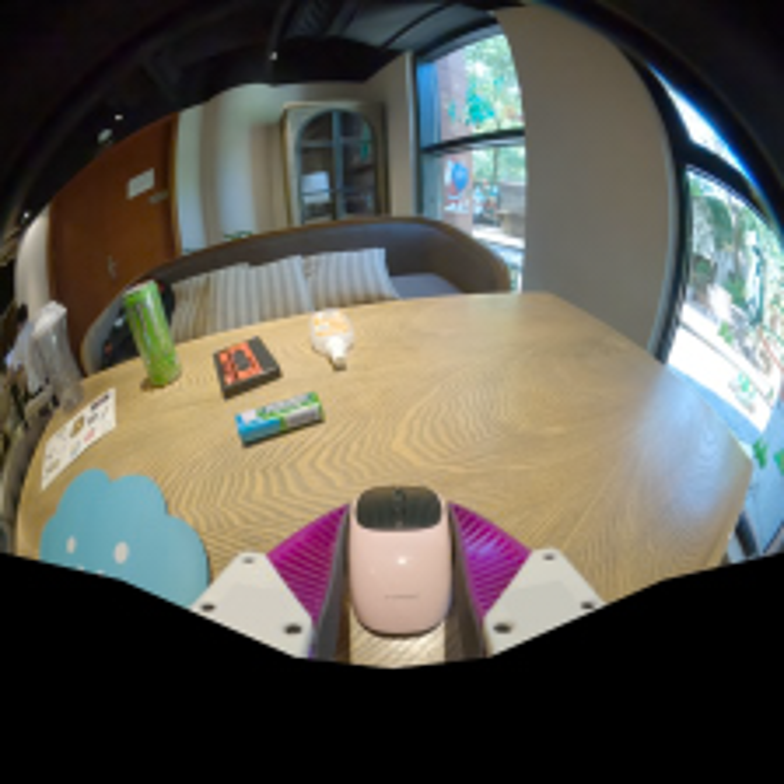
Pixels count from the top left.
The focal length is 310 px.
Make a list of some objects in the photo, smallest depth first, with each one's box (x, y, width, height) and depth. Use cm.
1. green cylindrical can: [122, 280, 60, 105]; 29.3 cm
2. black red box: [214, 336, 66, 63]; 35.5 cm
3. clear plastic bottle: [312, 308, 42, 63]; 40.7 cm
4. striped cushion: [206, 256, 106, 76]; 104.1 cm
5. striped cushion: [172, 273, 38, 70]; 110.1 cm
6. striped cushion: [304, 248, 95, 64]; 112.6 cm
7. brown sofa: [80, 217, 431, 157]; 136.3 cm
8. glass door cabinet: [284, 105, 104, 119]; 183.5 cm

